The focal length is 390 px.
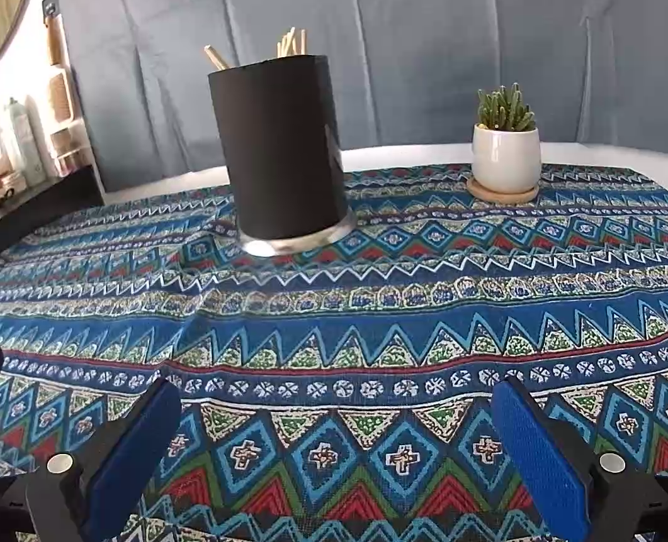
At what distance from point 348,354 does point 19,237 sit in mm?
647

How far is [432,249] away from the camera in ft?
1.00

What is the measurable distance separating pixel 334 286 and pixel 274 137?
0.13m

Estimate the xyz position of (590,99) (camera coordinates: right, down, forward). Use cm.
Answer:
(41.3, -27.7, 47.9)

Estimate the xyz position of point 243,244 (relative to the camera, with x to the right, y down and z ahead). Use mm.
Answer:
(-83, -24, 352)

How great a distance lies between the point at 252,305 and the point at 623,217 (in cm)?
36.3

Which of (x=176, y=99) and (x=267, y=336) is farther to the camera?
(x=176, y=99)

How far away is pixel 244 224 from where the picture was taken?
348 mm

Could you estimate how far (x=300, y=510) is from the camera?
134 mm

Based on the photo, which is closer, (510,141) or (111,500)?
(111,500)

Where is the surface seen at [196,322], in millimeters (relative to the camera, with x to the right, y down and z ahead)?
(-97, 36, 261)

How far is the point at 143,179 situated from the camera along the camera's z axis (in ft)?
2.27

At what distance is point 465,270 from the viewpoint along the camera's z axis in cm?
26.5

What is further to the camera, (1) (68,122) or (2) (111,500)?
(1) (68,122)

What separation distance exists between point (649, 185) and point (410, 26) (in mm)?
405

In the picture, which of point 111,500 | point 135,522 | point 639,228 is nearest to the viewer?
point 111,500

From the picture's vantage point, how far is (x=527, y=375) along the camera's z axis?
0.18 m

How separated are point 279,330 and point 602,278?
0.764 ft

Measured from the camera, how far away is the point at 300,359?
215 millimetres

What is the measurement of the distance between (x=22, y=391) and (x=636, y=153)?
85.9cm

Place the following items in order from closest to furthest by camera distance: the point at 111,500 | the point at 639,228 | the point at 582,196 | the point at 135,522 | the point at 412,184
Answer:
the point at 111,500 < the point at 135,522 < the point at 639,228 < the point at 582,196 < the point at 412,184

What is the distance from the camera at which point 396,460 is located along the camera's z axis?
0.15 metres

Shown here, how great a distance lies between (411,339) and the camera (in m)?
0.22
